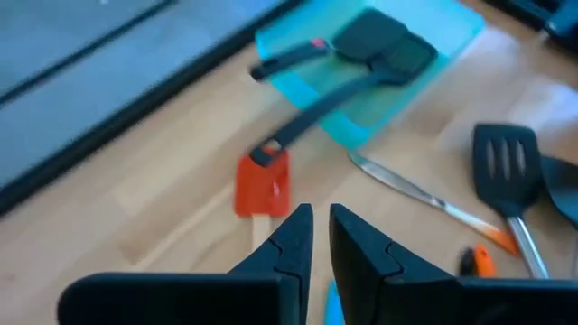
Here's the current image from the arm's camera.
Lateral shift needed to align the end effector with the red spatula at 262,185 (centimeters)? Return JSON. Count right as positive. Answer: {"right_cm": -4.5}
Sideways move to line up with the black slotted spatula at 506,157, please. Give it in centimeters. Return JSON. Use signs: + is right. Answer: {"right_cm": 24.8}
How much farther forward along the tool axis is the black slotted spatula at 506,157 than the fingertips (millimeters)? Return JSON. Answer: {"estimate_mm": 236}
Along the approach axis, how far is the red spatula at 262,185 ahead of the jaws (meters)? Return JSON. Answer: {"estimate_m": 0.215}
